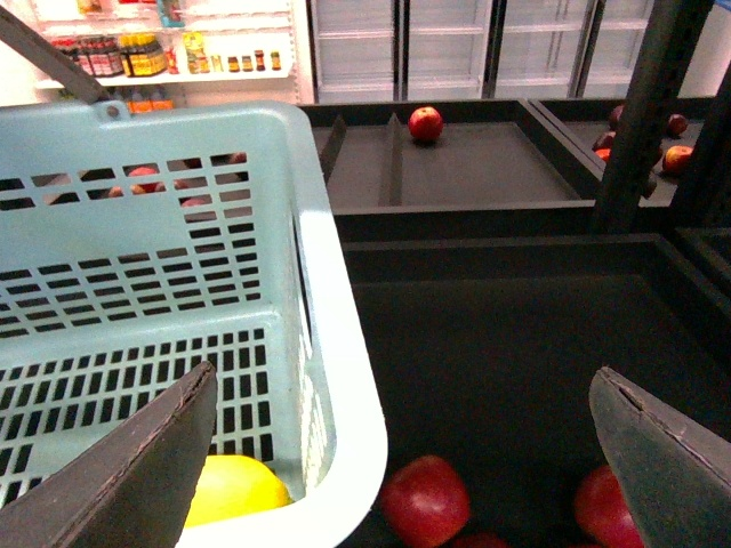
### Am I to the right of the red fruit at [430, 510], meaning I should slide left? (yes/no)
No.

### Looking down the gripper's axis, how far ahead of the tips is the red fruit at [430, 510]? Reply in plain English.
131 mm or so.

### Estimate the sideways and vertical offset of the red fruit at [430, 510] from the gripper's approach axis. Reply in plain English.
Move 40 mm right and 250 mm down.

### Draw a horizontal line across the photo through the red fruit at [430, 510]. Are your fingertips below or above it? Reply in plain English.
The fingertips appear above the red fruit at [430, 510] in the photo.

